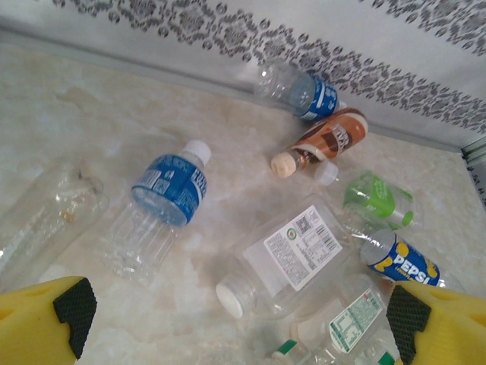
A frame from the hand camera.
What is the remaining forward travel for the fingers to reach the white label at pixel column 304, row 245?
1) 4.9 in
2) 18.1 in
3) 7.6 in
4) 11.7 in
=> 3)
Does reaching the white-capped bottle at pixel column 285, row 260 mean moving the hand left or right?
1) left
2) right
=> 2)
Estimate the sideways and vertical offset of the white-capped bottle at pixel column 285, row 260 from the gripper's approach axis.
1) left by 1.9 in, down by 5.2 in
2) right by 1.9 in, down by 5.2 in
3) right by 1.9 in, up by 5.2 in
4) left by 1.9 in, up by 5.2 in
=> 2)
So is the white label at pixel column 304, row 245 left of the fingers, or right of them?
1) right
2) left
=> 1)
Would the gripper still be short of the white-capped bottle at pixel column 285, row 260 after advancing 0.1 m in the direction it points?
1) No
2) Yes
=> 2)
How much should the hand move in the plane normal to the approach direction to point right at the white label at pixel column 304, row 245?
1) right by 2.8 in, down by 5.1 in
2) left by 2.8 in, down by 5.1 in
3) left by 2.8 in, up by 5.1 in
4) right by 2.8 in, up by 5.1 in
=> 1)
